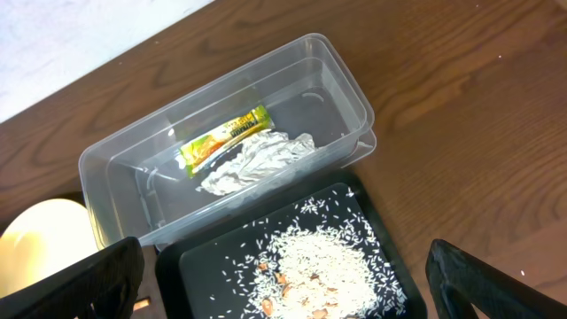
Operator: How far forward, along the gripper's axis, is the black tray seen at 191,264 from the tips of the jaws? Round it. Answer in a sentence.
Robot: Measured along the approach axis, the fingertips are short of the black tray seen at 191,264 by 21 centimetres.
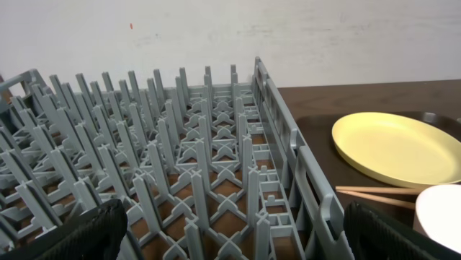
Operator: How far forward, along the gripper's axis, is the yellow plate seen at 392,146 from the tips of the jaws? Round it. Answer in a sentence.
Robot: Measured along the approach axis, the fingertips are short of the yellow plate seen at 392,146 by 26 centimetres.
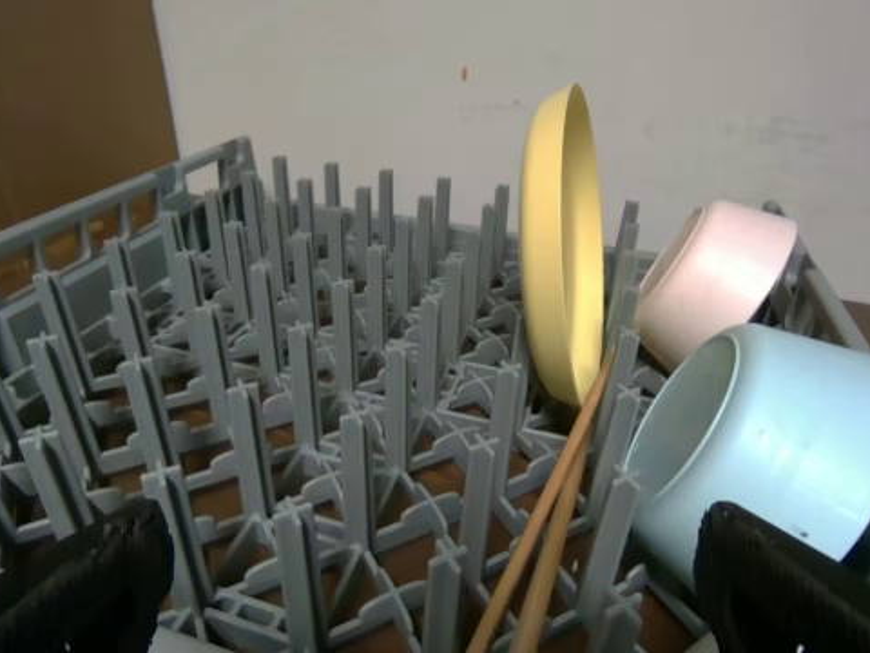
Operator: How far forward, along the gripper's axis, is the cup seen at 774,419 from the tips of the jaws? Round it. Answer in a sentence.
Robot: Measured along the approach axis, the fingertips are short of the cup seen at 774,419 by 9 centimetres.
